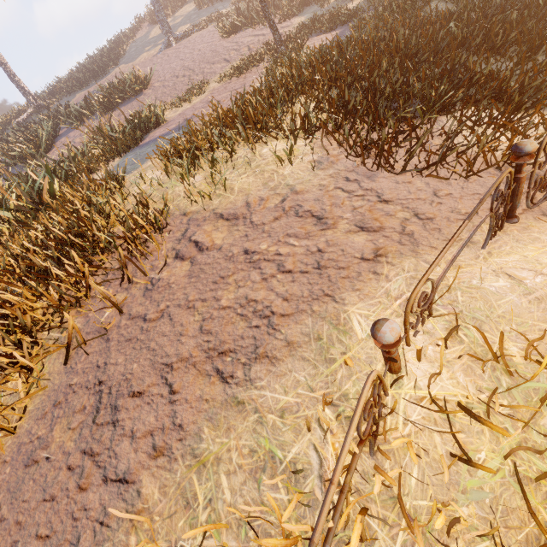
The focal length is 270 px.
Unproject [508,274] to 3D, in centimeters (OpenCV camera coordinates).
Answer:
(181, 1, 210)

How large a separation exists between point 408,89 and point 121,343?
492 centimetres

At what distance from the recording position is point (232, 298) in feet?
7.95

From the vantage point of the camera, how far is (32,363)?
248cm

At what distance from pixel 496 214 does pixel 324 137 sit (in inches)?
102

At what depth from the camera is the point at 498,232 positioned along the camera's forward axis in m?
2.48

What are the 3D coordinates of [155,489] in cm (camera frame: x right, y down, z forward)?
(-74, 136, 173)

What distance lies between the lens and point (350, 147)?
3.59 metres

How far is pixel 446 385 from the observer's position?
172 centimetres

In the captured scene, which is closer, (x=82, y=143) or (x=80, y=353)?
(x=80, y=353)

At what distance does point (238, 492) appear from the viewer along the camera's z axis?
5.41ft

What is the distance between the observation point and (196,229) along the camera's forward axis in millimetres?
3422

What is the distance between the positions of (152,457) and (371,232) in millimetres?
2553

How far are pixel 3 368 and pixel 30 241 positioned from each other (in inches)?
88.4

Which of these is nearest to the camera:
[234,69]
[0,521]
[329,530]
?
[329,530]

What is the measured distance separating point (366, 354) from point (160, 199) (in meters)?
3.69

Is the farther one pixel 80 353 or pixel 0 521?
pixel 80 353

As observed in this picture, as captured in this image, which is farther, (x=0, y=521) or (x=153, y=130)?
(x=153, y=130)

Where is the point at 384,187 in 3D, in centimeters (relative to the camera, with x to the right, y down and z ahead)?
(131, -102, 325)

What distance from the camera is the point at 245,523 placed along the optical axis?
5.16ft

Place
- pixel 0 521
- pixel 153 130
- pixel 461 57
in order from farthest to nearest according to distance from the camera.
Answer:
pixel 153 130
pixel 461 57
pixel 0 521

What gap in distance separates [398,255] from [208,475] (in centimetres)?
219

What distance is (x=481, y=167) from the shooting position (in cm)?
327
